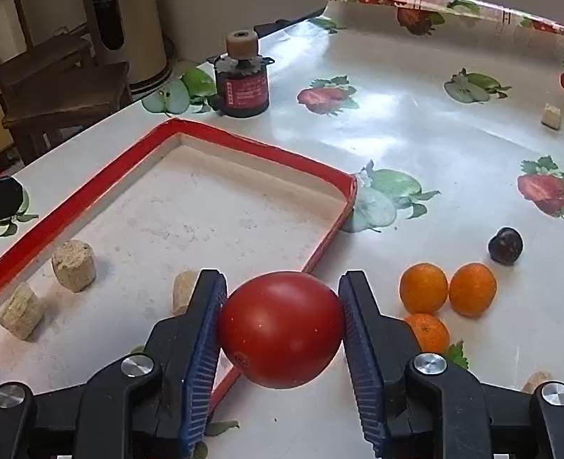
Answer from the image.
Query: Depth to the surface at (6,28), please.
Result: 1619 mm
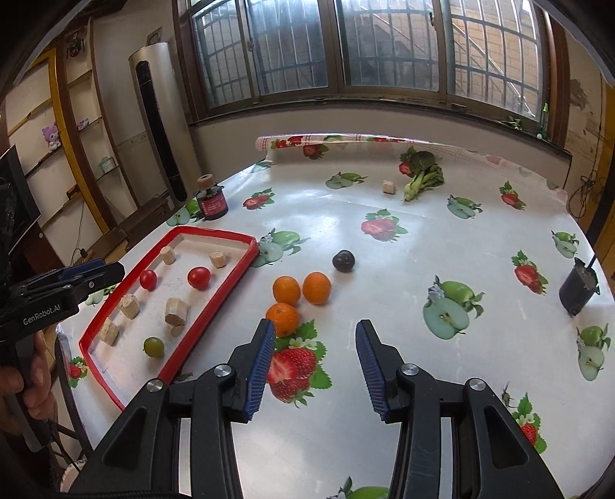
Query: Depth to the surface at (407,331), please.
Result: 227 mm
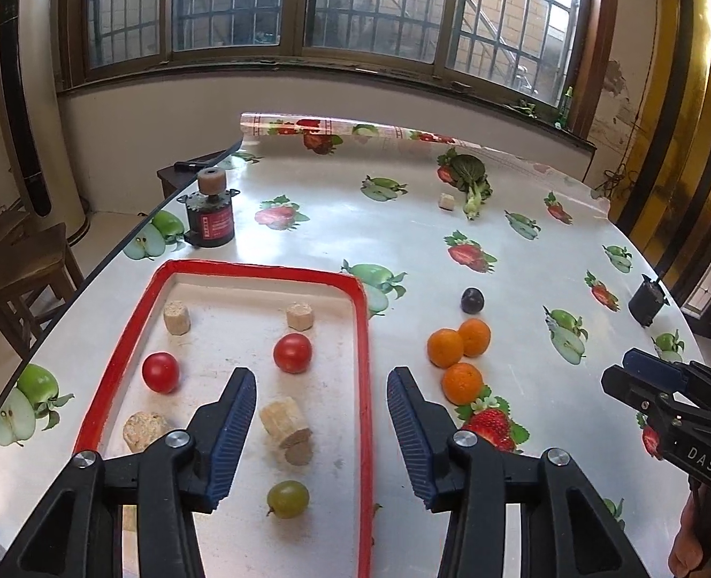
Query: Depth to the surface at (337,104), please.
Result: 1182 mm
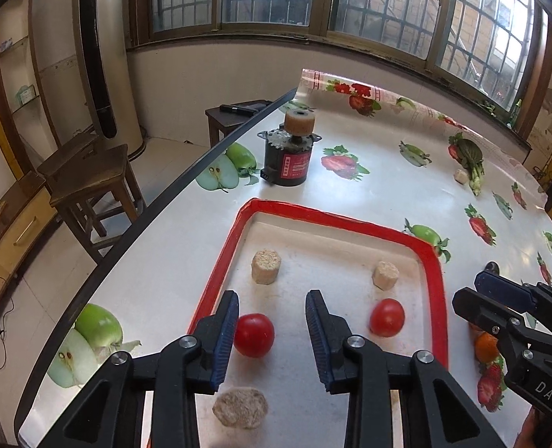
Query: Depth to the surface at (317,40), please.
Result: 928 mm
